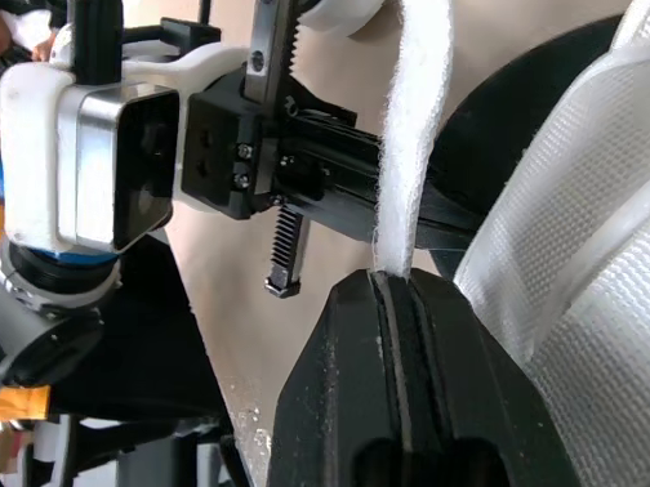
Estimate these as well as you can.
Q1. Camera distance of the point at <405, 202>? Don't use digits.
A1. Eighty-six millimetres.

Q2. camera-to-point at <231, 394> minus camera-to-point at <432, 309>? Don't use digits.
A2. Two hundred nine millimetres.

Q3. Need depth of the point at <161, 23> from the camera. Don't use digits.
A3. One hundred ninety-three millimetres.

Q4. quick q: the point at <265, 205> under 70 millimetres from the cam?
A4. No.

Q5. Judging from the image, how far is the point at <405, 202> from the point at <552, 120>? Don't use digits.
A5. Fifty-five millimetres.

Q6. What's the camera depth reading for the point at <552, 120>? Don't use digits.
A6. One hundred sixteen millimetres.

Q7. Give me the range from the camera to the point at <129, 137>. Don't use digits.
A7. One hundred twenty-seven millimetres.

